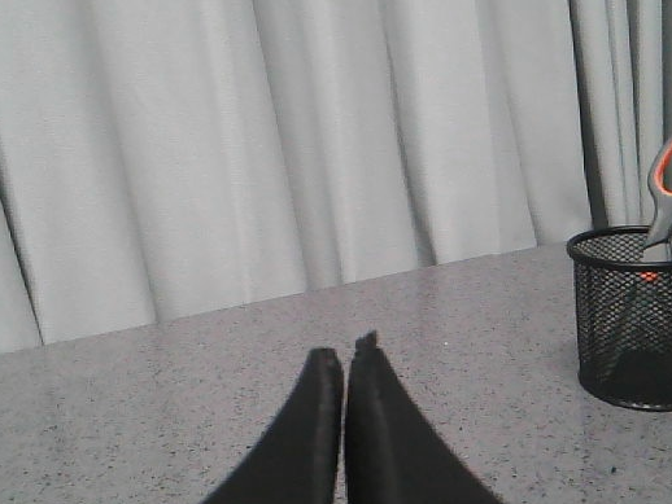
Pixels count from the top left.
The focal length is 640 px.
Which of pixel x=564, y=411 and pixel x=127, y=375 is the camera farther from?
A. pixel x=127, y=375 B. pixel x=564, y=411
A
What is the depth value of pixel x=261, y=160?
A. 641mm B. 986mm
A
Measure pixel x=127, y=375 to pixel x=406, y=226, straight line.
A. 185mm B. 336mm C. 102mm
B
